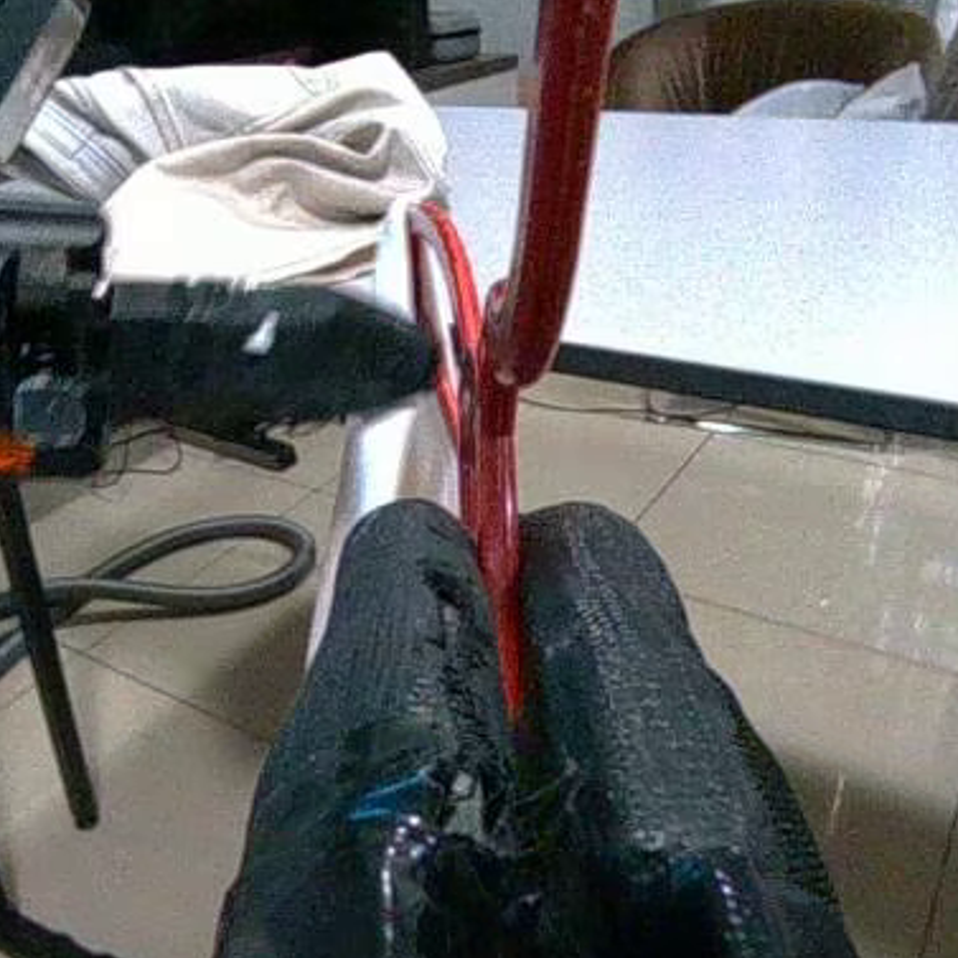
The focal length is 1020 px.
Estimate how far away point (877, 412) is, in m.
0.441
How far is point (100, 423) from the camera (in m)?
0.239
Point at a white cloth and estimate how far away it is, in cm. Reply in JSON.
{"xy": [255, 174], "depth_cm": 73.7}
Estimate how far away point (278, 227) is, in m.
0.690
